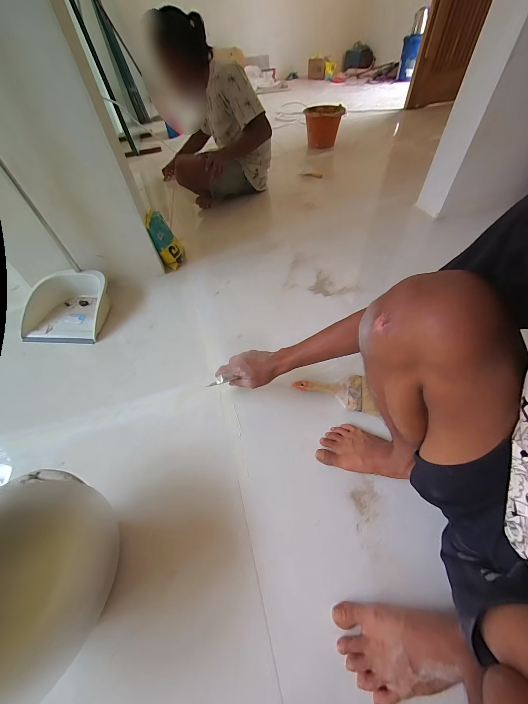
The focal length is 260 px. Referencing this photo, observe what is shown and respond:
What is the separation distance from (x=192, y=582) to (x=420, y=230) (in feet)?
5.16

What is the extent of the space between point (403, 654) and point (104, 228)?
1204 millimetres

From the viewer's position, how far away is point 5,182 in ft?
2.28

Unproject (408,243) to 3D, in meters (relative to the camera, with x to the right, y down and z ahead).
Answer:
(0.753, -0.563, 1.357)

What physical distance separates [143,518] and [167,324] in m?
0.56

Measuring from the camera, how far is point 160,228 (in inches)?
39.48

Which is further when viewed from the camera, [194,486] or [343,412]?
[343,412]

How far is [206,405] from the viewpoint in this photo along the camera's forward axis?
64.6 centimetres

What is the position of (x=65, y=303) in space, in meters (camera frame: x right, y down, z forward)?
(-0.726, -0.178, 0.953)

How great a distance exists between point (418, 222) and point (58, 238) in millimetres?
1480

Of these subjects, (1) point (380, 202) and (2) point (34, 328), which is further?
(1) point (380, 202)

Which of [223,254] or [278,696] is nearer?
[278,696]

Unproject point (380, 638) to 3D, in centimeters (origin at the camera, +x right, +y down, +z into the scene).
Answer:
(16.9, 41.5, 37.7)

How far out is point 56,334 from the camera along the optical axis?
0.85m

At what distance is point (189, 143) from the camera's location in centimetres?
160.2

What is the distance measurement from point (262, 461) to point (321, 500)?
14.2 cm

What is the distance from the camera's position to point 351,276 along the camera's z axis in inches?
58.63

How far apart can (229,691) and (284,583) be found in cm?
14.1

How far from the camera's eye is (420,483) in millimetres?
387

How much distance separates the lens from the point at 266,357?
0.54 metres

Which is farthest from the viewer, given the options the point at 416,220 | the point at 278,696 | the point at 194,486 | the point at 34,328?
the point at 416,220

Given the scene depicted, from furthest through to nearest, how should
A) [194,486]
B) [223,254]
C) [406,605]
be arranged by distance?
[223,254] > [194,486] > [406,605]

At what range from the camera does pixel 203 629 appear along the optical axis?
410 mm
